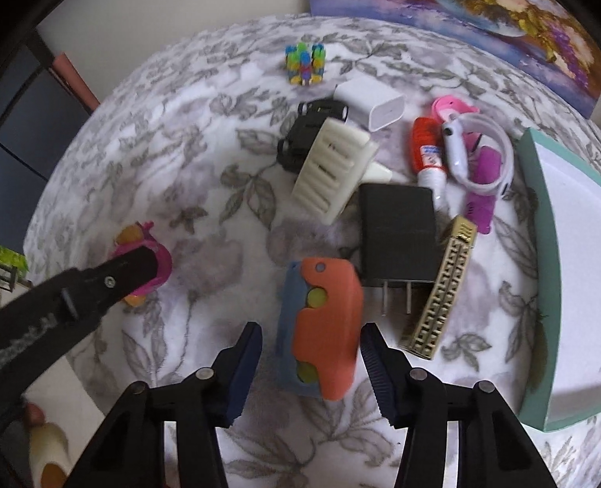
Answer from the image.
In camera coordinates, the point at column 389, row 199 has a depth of 11 cm.
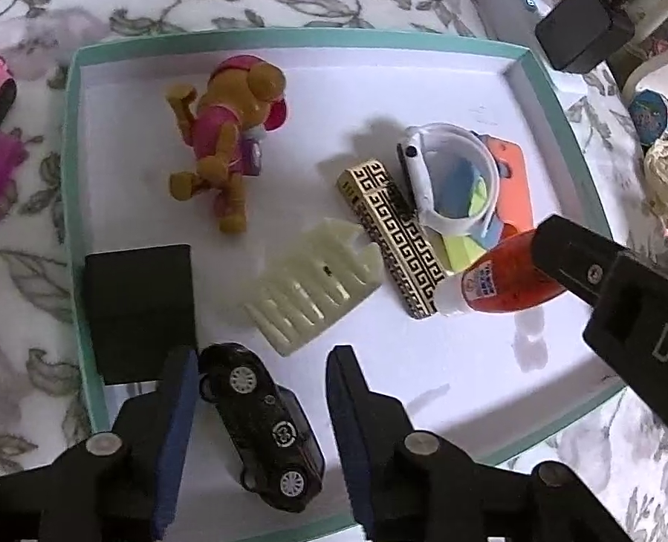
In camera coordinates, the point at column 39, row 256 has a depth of 18 cm.
